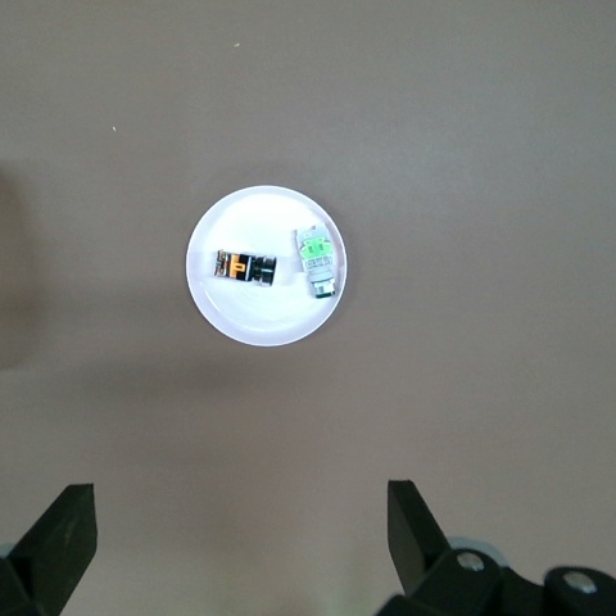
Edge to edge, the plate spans 183 millimetres.
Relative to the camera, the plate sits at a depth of 576 millimetres.
